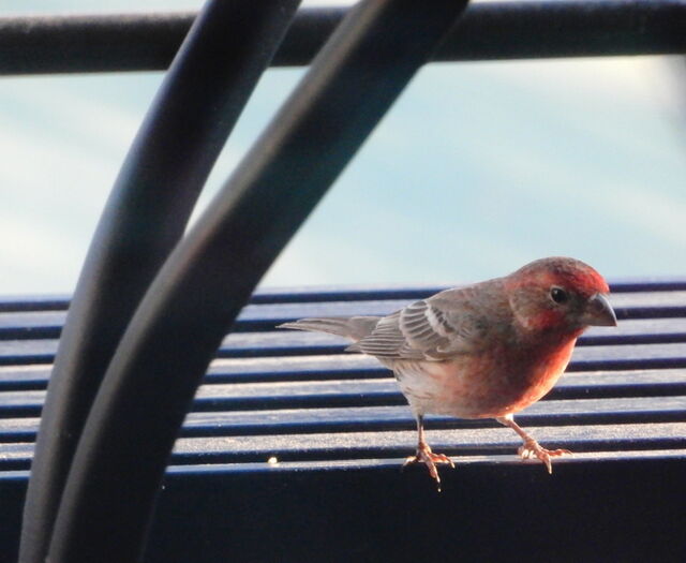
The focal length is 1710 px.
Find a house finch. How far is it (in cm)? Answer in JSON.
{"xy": [483, 344], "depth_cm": 68.3}
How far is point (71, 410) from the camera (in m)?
0.38
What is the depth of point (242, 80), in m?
0.37
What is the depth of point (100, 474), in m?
0.36
